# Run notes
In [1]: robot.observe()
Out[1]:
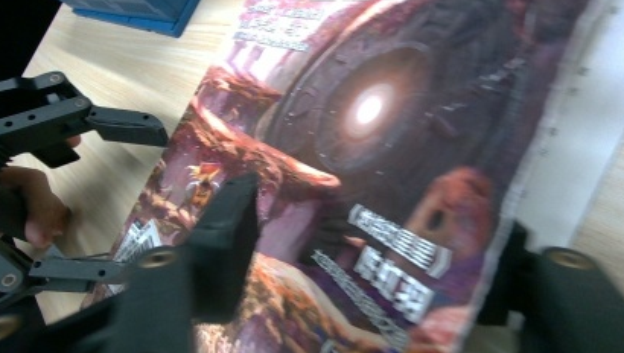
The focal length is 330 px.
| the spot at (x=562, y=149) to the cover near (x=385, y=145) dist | 5 cm |
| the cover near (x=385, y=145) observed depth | 12 cm |
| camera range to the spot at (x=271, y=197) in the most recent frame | 14 cm |
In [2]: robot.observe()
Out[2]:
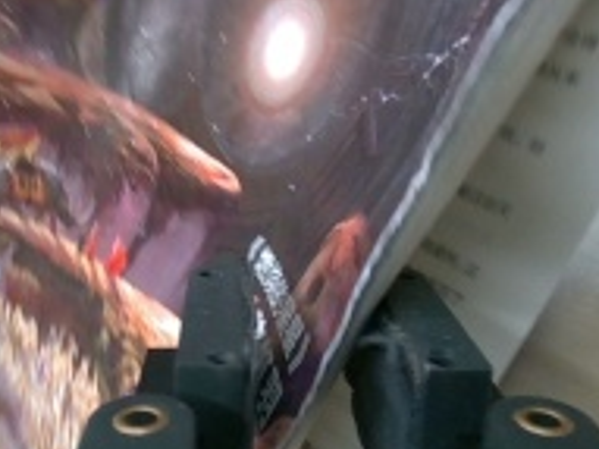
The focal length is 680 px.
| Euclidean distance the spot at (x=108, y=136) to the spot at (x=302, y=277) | 8 cm |
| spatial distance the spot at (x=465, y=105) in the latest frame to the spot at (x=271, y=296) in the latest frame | 4 cm |
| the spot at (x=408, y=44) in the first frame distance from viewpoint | 13 cm |
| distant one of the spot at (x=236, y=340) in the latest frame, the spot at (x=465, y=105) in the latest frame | the spot at (x=465, y=105) in the latest frame |
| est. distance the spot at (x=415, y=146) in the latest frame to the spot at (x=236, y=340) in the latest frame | 3 cm |
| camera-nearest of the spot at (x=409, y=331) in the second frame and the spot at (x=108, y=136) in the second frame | the spot at (x=409, y=331) in the second frame |
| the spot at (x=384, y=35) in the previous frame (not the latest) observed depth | 14 cm |
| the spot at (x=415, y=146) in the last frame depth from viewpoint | 9 cm |
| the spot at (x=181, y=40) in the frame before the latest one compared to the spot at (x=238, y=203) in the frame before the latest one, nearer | the spot at (x=238, y=203) in the frame before the latest one |
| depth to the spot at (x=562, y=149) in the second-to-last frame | 10 cm |
